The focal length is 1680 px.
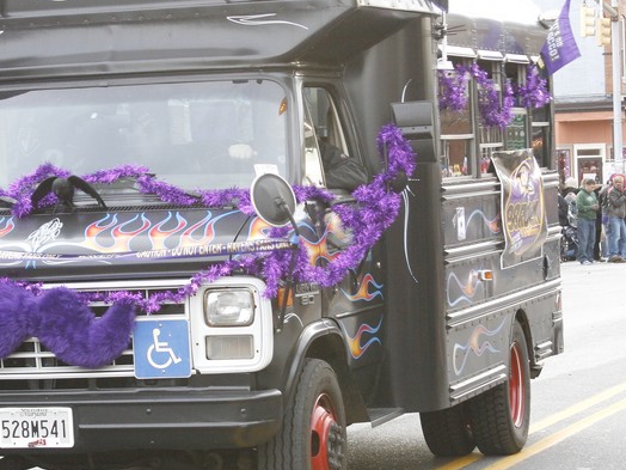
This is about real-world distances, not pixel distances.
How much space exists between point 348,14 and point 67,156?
1468 mm

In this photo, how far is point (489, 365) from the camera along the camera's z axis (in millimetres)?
9573

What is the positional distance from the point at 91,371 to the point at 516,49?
4.67 meters

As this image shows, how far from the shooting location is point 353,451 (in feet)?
34.7

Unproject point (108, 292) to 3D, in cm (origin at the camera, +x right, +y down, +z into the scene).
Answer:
(-87, 24, 707)

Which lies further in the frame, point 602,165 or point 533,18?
point 602,165

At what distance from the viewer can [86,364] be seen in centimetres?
710

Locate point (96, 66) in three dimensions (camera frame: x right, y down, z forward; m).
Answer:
(-1.03, -0.80, 7.91)

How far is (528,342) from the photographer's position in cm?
1082

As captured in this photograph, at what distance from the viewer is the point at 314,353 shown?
305 inches

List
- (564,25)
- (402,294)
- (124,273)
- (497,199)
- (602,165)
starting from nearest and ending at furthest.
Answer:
(124,273) → (402,294) → (497,199) → (564,25) → (602,165)

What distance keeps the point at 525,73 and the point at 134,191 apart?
430 centimetres

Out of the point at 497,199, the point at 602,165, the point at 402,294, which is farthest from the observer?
the point at 602,165

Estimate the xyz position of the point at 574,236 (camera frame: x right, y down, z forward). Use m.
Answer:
(5.40, 0.02, 34.81)

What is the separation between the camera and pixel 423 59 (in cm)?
863

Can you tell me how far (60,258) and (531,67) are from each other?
4.93 m

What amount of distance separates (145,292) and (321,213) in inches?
42.8

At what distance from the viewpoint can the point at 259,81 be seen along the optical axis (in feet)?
25.6

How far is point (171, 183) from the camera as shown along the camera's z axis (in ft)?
24.7

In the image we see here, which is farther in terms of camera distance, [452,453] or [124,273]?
[452,453]

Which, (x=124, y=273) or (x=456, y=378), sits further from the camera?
(x=456, y=378)

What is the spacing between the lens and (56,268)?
7.10 meters

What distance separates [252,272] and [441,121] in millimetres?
2414
